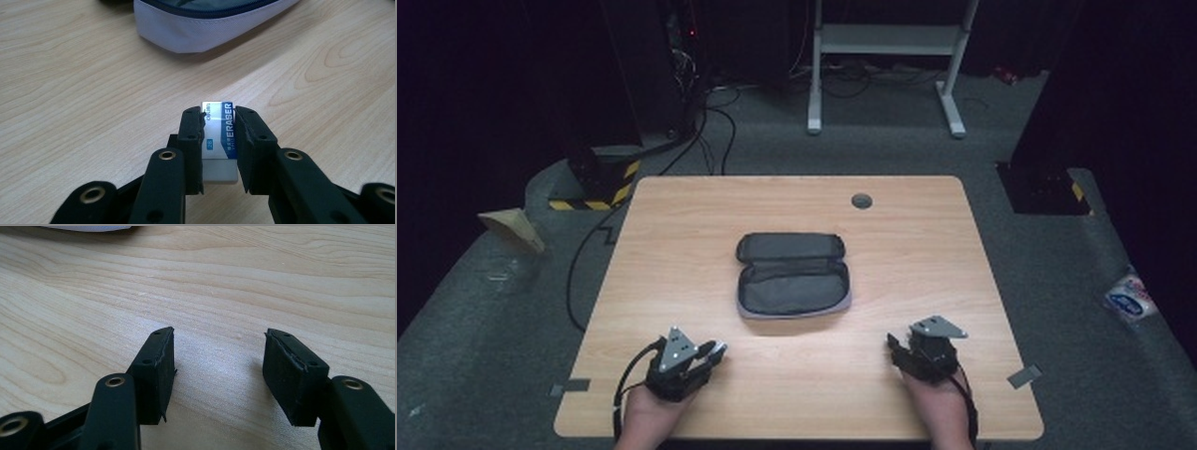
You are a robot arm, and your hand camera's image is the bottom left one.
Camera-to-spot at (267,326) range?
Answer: 12.2 centimetres.
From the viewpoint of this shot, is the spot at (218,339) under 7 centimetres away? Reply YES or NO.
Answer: NO.
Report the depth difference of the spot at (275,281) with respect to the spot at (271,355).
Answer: 5.1 centimetres.
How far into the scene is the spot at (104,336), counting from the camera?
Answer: 11.9 centimetres.
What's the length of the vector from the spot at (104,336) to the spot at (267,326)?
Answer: 9.1 centimetres.
